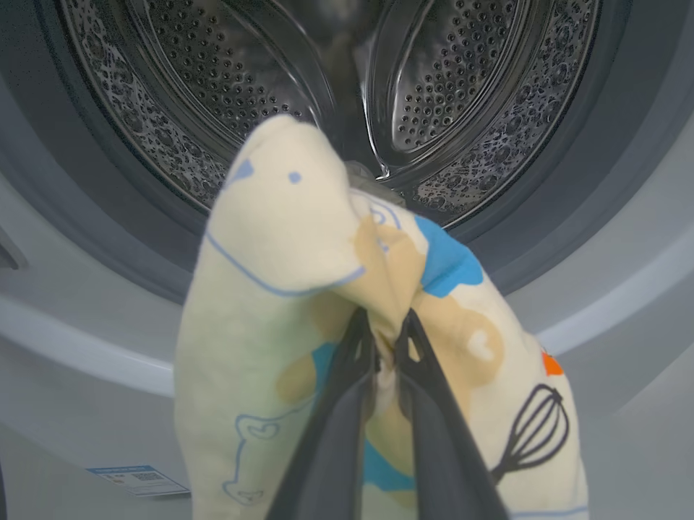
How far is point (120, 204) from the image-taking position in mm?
192

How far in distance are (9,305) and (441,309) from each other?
0.24 metres

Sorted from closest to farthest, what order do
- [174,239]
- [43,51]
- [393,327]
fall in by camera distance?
[393,327], [43,51], [174,239]

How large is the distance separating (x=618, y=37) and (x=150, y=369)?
1.137ft

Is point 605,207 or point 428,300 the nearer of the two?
point 428,300

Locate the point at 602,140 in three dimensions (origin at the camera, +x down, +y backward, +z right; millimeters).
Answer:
(-68, -188, 145)

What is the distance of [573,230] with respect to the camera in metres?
0.20

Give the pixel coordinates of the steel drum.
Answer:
(422, 87)

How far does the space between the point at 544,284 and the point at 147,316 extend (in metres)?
0.26

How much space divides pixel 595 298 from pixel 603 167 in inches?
3.97

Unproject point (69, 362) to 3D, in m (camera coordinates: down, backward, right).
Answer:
(0.066, -0.235, -0.178)

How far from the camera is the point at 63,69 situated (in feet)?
0.53

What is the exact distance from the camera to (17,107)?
0.15m

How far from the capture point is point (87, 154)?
0.18m

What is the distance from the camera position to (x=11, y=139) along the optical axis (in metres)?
0.16

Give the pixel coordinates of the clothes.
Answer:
[278,239]

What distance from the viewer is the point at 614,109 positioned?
0.589ft

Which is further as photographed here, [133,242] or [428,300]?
[133,242]

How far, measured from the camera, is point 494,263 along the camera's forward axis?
228 millimetres
